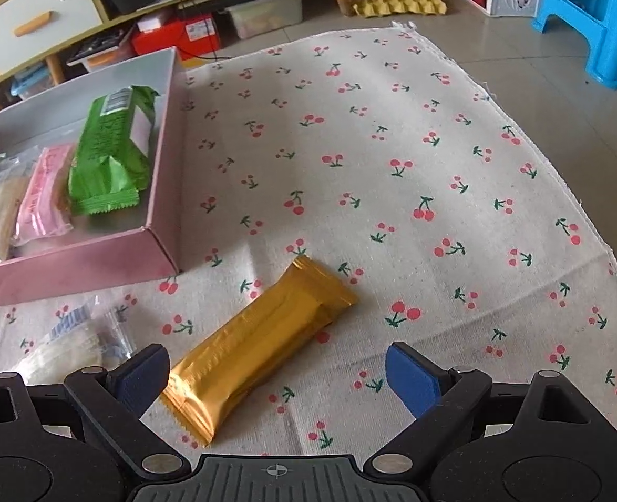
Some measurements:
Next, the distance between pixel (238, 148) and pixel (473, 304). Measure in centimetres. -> The distance is about 17.9 centimetres.
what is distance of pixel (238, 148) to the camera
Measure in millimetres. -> That's 259 millimetres.
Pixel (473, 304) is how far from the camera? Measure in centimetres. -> The camera is 18.2 centimetres from pixel (473, 304).
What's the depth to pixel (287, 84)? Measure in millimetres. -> Looks like 298 millimetres.
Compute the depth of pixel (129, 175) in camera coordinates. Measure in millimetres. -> Pixel (129, 175) sits about 215 millimetres away.
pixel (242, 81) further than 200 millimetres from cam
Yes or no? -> Yes.
